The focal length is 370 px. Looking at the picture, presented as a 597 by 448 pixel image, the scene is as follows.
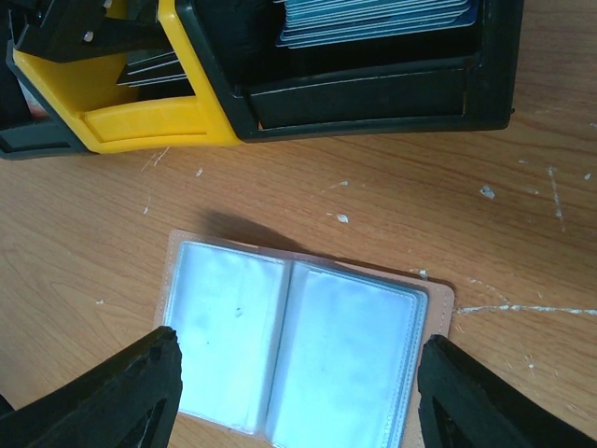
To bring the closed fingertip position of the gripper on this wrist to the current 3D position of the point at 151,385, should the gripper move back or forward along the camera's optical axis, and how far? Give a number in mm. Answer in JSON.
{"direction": "back", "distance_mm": 19}

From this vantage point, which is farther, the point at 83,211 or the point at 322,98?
the point at 83,211

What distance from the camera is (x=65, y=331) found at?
11.54 inches

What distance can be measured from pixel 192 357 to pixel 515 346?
0.522ft

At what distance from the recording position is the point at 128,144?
0.221m

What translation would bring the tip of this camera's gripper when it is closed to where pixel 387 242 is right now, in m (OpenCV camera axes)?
(0.042, -0.023, 0.083)

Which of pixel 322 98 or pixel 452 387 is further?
pixel 322 98

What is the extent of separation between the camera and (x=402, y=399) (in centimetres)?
16.2

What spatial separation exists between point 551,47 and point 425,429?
158 millimetres

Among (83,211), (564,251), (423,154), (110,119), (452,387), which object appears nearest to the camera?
(452,387)

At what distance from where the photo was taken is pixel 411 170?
0.175 m

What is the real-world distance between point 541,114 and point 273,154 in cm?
13.1

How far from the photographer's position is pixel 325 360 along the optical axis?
0.583 ft

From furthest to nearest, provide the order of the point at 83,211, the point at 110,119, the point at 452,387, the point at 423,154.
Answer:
the point at 83,211, the point at 110,119, the point at 423,154, the point at 452,387

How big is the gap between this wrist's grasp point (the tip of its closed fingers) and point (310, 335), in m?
0.090

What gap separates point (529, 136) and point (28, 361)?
403 mm

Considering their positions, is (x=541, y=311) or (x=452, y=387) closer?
(x=452, y=387)

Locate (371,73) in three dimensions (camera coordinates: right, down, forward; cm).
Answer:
(2.8, -5.7, 13.9)

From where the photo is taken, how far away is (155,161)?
0.257 metres

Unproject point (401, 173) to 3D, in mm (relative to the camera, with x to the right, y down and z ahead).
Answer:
(50, -24, 177)

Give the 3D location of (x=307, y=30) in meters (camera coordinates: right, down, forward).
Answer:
(0.004, -0.091, 0.173)

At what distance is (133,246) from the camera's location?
0.262 metres

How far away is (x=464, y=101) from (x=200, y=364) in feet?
0.593

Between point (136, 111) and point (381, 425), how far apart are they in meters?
0.202

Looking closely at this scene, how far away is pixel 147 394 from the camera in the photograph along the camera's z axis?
0.076 m

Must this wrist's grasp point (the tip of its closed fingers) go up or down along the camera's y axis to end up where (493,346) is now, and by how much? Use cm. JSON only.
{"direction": "down", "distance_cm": 2.1}

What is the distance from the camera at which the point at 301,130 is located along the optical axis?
0.167 metres
